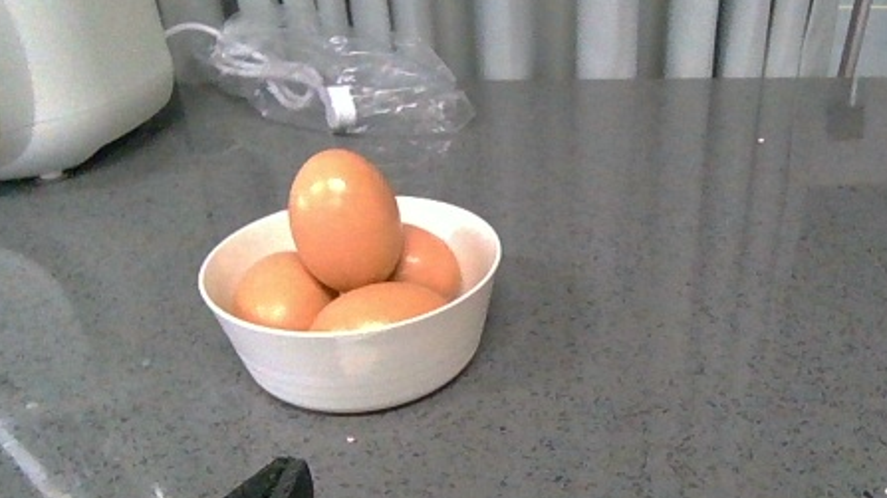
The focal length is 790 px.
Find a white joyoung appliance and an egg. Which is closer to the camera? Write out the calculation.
White joyoung appliance: at (46, 60), depth ~ 47.2 cm
Egg: at (342, 207), depth ~ 30.1 cm
Comparison: 30.1 < 47.2
Closer to the camera: egg
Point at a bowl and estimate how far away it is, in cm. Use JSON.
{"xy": [332, 372], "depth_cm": 28.8}
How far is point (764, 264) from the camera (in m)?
0.420
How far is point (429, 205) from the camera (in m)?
0.371
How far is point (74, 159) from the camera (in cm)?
51.7
